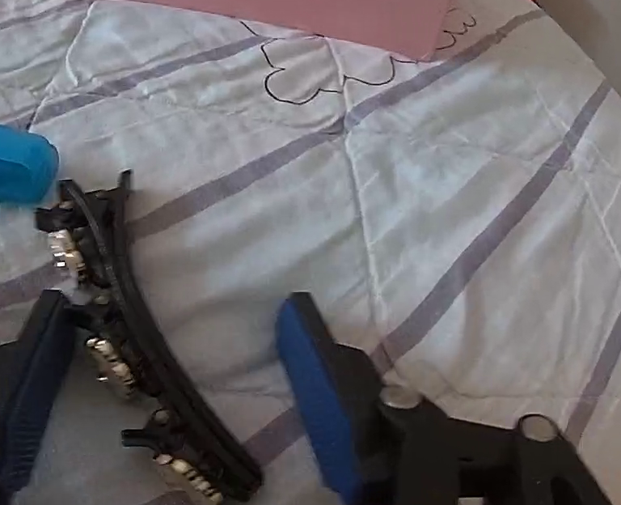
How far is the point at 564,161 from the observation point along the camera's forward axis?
19.4cm

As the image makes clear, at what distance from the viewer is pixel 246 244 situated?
5.29 inches

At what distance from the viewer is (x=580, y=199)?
181mm

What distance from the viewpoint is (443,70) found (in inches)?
8.34

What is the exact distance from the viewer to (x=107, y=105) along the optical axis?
15.2cm

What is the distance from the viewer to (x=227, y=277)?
0.416 feet

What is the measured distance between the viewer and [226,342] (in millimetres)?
117

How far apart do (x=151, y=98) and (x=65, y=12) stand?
0.074 m

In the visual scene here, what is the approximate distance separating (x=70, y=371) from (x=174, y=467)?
0.033 meters

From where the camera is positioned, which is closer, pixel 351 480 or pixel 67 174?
pixel 351 480

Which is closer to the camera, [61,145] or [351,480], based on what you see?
[351,480]

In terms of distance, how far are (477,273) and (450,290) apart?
0.042 feet

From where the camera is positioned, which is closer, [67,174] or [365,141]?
[67,174]

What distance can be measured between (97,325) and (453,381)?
0.089 meters

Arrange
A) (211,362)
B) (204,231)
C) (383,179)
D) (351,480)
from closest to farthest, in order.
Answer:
1. (351,480)
2. (211,362)
3. (204,231)
4. (383,179)

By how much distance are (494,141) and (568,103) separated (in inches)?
3.05

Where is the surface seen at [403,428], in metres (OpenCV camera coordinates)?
(0.016, 0.029, 0.078)

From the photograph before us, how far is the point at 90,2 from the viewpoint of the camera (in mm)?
188

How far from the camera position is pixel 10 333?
0.332 ft

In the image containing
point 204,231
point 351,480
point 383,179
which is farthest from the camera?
point 383,179

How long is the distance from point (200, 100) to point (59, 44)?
0.066 metres

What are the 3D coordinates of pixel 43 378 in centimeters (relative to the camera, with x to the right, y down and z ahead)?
(-4.8, 2.5, 8.2)

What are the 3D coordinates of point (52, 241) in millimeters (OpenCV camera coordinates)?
(-64, -2, 114)
